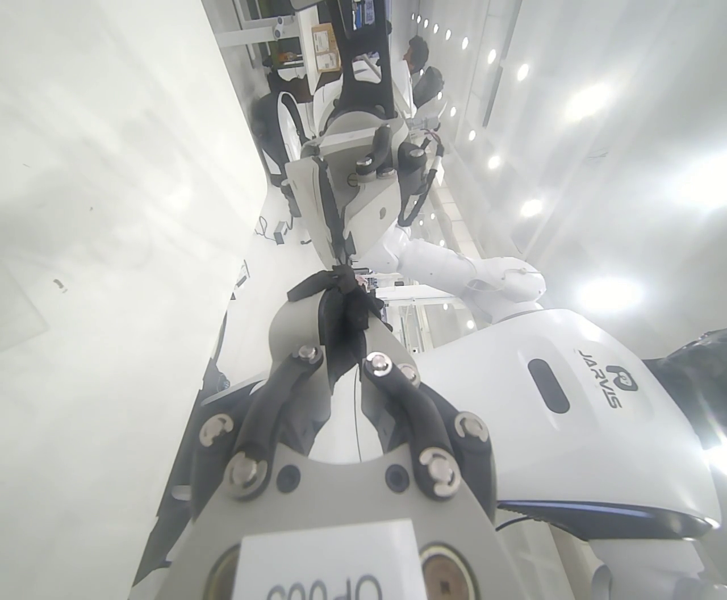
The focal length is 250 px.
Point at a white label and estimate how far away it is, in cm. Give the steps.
Pixel: (370, 561)
Edges: (239, 559), (418, 559)
Size in the image = 418 − 239 = 179 px
Actual size ≈ 3.2 cm
Distance from the camera = focal length × actual size / size in the image = 250 × 3.2 / 179 = 4.5 cm
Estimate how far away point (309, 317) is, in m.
0.111
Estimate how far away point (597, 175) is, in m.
3.471
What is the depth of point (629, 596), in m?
0.280
